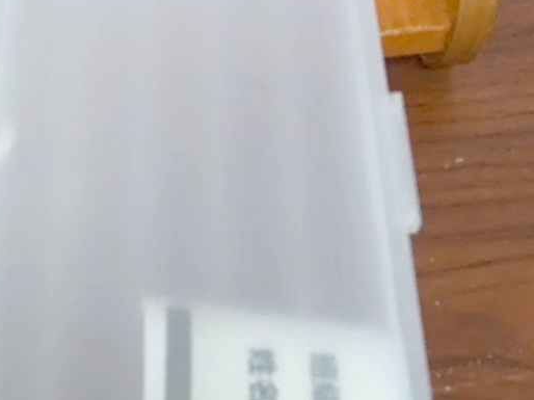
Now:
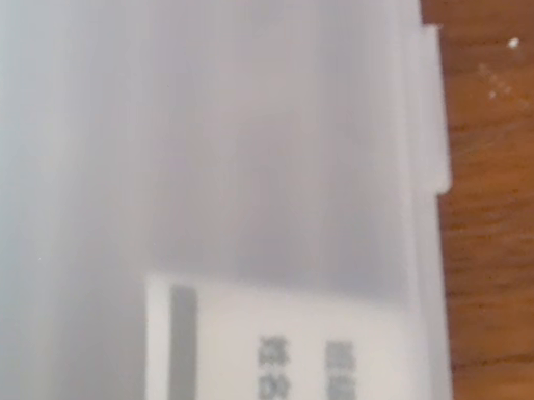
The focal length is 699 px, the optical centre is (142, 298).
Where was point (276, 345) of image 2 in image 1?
moved
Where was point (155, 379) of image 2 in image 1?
moved
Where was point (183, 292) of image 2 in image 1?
moved
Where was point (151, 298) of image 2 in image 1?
moved
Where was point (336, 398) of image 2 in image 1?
moved
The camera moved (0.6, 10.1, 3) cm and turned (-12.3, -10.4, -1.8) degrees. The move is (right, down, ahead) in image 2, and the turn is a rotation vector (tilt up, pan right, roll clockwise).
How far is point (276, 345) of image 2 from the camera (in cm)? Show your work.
Same point in image 1: it moved, so can't triangulate
Depth by eye ≈ 9.8 cm
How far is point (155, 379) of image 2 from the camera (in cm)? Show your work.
Same point in image 1: it moved, so can't triangulate
Depth by eye ≈ 9.7 cm
